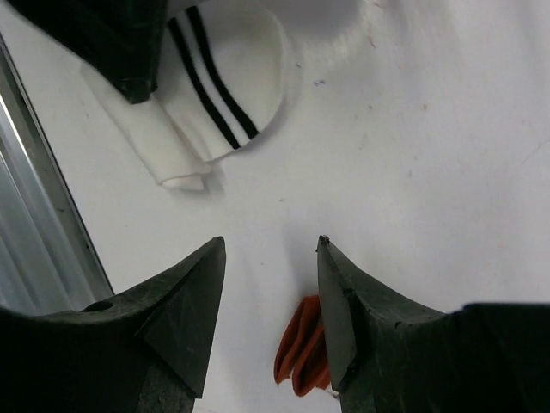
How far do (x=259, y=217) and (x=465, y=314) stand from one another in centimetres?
19.0

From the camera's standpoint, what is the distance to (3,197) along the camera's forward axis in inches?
9.09

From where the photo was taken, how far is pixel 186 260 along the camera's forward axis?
116mm

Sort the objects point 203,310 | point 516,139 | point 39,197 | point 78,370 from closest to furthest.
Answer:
1. point 78,370
2. point 203,310
3. point 516,139
4. point 39,197

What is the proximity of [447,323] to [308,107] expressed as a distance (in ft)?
0.592

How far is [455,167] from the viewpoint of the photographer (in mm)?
204

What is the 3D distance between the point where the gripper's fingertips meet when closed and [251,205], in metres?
0.074

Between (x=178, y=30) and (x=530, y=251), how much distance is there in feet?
0.842

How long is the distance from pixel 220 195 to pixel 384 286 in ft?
0.483

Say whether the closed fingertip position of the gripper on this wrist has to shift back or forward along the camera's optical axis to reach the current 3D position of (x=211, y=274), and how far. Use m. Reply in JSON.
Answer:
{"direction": "back", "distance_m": 0.027}

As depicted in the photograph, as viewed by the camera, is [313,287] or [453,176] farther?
[313,287]

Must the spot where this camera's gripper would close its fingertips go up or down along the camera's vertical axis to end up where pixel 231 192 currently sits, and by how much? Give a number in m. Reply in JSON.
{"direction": "up", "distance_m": 0.026}

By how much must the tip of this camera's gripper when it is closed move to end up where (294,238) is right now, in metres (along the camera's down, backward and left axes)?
(0.004, -0.073, -0.013)

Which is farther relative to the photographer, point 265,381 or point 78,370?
point 265,381

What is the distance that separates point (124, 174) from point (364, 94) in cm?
16.2

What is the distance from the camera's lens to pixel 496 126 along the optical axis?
0.645 ft

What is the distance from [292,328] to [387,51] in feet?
0.599

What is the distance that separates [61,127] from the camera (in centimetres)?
21.9

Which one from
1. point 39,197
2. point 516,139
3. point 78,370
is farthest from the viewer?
point 39,197

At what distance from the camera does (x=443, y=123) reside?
0.199 meters

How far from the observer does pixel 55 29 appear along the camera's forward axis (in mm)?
145

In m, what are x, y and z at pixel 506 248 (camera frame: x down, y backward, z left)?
(0.027, -0.211, -0.142)

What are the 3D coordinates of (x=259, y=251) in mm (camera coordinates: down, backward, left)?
(31, -226, 15)

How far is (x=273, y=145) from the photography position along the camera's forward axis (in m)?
0.211

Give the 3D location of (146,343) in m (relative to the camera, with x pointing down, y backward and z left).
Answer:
(0.028, -0.066, 0.027)

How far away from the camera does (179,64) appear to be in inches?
8.07

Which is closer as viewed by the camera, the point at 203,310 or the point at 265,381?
the point at 203,310
